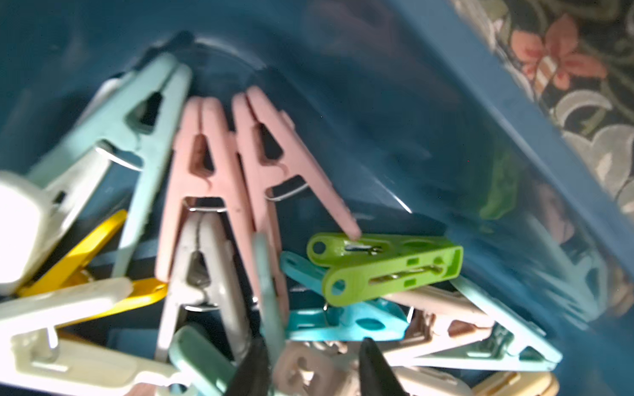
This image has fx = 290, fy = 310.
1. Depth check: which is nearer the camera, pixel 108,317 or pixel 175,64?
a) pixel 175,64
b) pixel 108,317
a
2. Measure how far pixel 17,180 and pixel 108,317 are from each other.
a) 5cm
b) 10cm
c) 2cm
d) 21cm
a
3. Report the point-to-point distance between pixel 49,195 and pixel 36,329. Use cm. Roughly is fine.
4cm
